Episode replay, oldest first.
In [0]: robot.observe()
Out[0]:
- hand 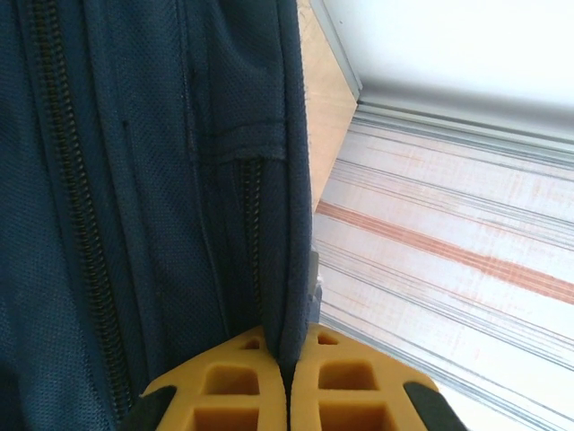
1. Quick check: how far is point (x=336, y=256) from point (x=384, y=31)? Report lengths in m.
That's roughly 0.449 m.
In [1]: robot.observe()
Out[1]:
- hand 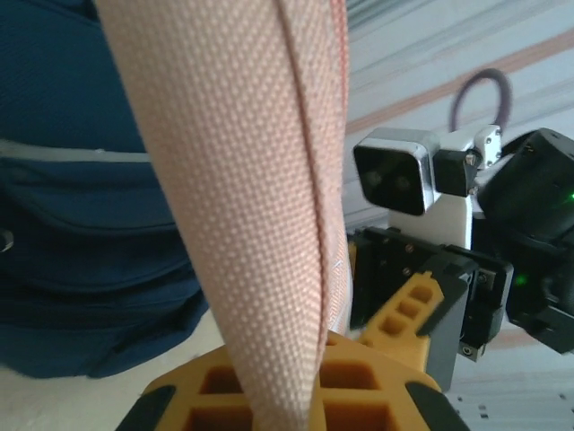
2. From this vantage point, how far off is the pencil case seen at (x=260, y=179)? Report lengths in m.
It's about 0.055 m away.
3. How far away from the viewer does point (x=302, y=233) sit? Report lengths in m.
0.060 m or so.
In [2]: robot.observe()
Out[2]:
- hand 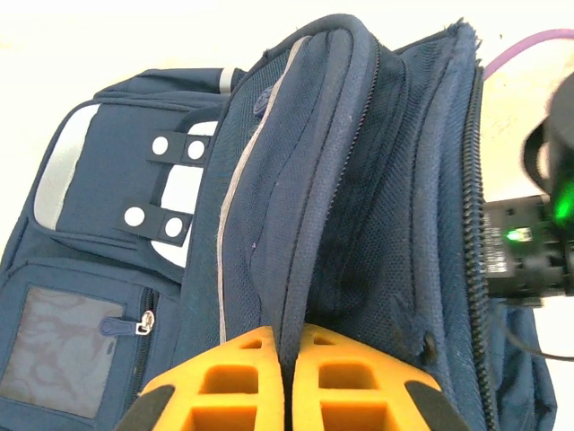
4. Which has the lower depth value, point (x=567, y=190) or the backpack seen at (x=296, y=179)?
The backpack seen at (x=296, y=179), by the look of it.
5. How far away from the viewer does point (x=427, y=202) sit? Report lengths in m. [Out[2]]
Approximately 0.079 m.
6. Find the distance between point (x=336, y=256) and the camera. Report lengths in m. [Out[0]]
Point (x=336, y=256) sits about 0.773 m away.
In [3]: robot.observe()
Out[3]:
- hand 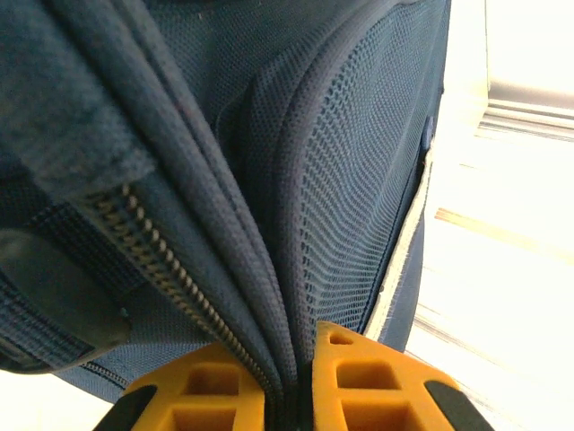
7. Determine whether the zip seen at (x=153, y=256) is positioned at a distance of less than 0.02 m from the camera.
No.
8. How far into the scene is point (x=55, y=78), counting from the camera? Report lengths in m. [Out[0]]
It's about 0.081 m away.
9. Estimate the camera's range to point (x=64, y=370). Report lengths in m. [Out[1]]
Roughly 0.204 m.
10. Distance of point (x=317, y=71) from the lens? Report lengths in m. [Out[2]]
I'd say 0.095 m.
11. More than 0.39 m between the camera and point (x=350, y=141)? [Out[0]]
Yes.
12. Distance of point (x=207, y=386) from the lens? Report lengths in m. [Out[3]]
The camera is 0.072 m from point (x=207, y=386).
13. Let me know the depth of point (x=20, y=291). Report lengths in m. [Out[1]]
Its depth is about 0.174 m.
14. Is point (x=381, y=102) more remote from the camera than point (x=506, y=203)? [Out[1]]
Yes.
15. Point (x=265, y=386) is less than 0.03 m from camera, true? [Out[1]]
No.
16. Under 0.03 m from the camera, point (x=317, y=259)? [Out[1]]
No.
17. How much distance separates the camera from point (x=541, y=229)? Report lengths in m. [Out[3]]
Somewhere near 0.648 m.
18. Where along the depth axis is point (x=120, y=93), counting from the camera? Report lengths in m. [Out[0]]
Close to 0.086 m.
